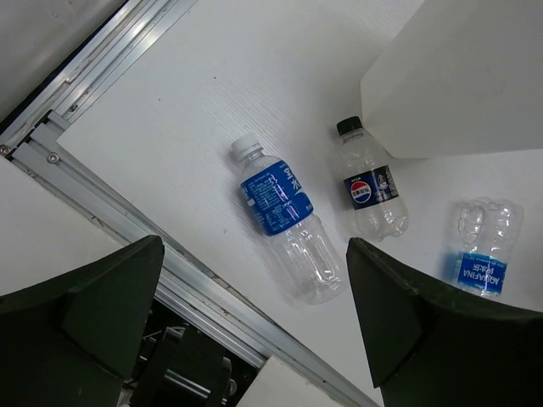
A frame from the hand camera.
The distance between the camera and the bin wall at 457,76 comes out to 272 millimetres.
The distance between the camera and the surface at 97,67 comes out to 400 millimetres.
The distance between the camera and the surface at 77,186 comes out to 386 millimetres.
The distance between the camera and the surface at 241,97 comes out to 418 millimetres.
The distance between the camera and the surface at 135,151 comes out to 389 millimetres.
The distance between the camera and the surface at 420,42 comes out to 305 millimetres.
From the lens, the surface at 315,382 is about 429 millimetres away.
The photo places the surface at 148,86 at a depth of 395 millimetres.
